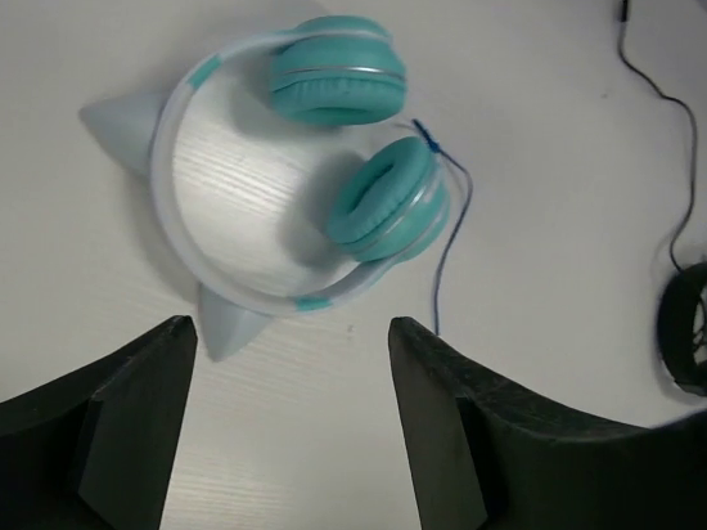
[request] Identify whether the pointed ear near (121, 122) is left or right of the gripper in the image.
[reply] left
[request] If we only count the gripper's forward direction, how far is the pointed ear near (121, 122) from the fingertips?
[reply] approx. 0.170 metres
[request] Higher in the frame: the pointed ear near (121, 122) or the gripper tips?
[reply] the pointed ear near (121, 122)
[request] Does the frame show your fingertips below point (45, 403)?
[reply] no
